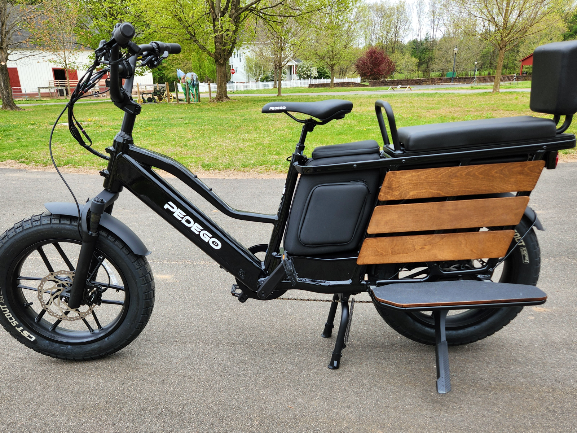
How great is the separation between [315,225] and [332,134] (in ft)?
27.7

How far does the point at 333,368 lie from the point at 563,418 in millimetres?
1090

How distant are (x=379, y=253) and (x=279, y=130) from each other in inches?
381

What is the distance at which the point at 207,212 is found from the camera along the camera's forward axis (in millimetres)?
4893

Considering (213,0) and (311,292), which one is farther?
(213,0)

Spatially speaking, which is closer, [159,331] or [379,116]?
[379,116]

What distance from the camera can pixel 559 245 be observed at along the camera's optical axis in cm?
419

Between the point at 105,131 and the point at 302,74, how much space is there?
4637 cm

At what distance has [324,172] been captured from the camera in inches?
86.6

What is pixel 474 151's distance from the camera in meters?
2.12

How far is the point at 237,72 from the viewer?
64563 millimetres

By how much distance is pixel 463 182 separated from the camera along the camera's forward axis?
217 centimetres

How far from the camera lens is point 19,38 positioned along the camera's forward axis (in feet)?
115

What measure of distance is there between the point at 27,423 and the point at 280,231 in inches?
60.2

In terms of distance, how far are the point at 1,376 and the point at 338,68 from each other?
54.2 metres

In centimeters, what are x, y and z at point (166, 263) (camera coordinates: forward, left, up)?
(385, 108, -42)

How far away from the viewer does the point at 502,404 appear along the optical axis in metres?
2.20

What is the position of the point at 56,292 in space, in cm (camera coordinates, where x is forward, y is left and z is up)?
(246, 132, -43)

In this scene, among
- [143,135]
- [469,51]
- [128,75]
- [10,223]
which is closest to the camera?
[128,75]

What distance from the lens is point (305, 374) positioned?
2422 mm

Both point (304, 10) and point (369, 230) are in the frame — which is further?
point (304, 10)

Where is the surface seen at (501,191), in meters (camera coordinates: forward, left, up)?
(2.19, -1.04, 0.12)

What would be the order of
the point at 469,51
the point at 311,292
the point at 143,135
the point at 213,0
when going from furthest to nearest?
the point at 469,51
the point at 213,0
the point at 143,135
the point at 311,292
